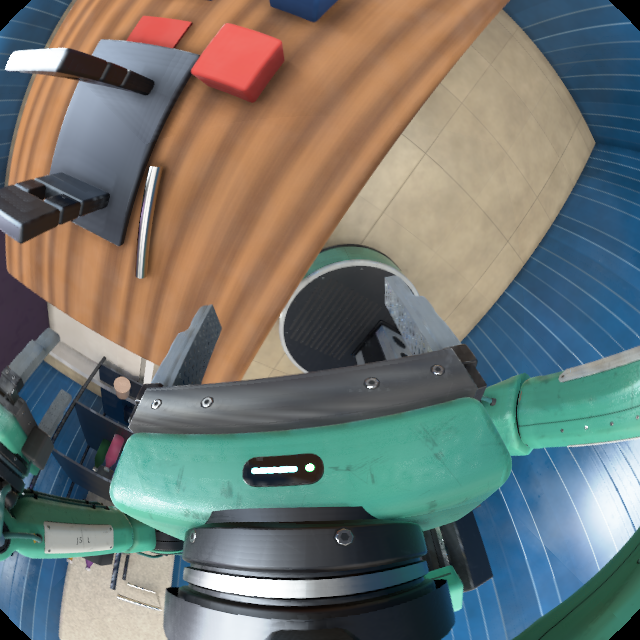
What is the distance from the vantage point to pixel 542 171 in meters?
0.859

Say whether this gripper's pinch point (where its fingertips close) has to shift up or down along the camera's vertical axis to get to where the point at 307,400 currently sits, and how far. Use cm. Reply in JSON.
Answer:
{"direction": "down", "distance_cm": 3.3}

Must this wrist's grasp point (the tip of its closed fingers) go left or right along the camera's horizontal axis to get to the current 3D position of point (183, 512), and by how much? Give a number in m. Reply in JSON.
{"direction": "left", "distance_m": 0.019}

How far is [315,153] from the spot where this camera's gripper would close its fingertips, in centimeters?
15.9

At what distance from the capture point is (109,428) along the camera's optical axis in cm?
96.5

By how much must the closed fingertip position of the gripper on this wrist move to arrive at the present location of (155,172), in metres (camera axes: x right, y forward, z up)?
(-0.151, 0.030, 0.137)

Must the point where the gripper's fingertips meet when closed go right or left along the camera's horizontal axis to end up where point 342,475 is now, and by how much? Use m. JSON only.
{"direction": "right", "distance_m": 0.018}

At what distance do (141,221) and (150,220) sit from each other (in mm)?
10

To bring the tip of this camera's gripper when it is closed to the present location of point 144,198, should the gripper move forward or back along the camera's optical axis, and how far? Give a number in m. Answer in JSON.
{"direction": "forward", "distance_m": 0.041}

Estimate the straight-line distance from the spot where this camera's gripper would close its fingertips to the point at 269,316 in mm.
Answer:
156

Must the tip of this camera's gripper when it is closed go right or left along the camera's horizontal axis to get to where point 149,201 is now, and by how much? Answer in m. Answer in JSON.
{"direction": "left", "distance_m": 0.163}

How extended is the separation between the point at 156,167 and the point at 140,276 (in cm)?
12.7

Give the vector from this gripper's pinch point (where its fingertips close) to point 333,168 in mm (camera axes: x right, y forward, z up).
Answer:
(27, 61, 138)

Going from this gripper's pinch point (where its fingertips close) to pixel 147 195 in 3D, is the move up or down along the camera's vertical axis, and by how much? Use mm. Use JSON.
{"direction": "up", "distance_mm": 117}

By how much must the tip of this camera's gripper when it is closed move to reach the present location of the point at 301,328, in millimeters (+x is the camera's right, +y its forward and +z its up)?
(-56, 803, -42)

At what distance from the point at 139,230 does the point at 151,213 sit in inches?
0.93

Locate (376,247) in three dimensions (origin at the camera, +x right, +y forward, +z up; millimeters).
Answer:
(247, 1089, 317)

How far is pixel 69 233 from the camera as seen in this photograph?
0.218m

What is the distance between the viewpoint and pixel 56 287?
0.254 meters

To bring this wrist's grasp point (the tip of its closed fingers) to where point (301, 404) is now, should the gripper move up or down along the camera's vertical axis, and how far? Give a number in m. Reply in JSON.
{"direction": "down", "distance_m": 0.034}
